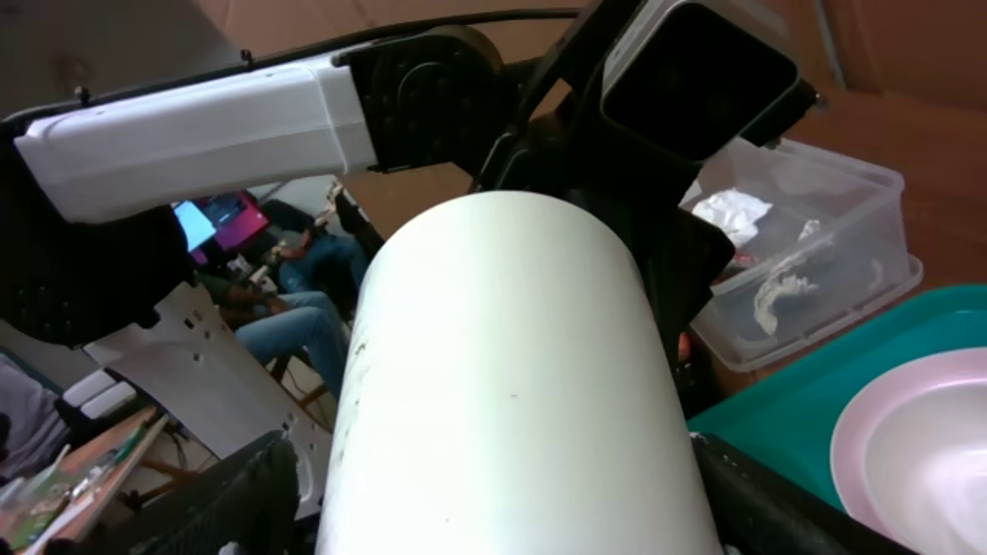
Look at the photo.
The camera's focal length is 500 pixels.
In which horizontal direction in the image should the gripper be moved to increase its clearance from the bowl near (910, 433)?
left
The gripper stays where it is. In which sideways direction in the picture should the teal tray near (776, 418) be moved to line up with it?
left
